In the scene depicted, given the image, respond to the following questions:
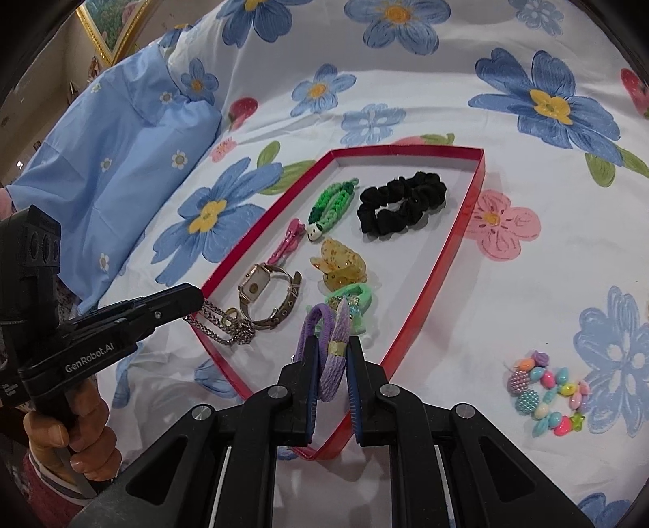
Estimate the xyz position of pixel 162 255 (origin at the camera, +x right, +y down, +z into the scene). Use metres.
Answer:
(-0.301, -0.042, 0.375)

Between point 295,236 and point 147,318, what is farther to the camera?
point 295,236

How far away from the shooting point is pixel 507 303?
0.136m

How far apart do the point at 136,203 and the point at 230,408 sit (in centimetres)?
61.8

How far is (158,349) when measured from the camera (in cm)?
22.1

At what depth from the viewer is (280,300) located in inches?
8.72

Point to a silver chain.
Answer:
(221, 325)

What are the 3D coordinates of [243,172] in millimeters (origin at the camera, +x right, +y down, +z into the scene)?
(-157, -193, 408)

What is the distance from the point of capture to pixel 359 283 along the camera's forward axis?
183 mm

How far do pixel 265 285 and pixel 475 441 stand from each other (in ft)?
0.724

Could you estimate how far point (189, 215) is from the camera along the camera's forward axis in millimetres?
412

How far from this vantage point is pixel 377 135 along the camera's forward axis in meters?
0.322

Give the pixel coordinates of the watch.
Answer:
(266, 294)

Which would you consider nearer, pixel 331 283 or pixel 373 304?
pixel 373 304

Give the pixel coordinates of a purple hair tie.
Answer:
[333, 345]

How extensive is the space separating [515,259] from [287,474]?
0.711 ft

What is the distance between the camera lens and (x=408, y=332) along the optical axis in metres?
0.134

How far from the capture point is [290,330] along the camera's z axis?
0.197 meters

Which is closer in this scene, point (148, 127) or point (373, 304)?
point (373, 304)

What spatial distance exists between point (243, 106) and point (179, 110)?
0.221 metres

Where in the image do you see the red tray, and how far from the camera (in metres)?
(446, 260), 0.152 metres
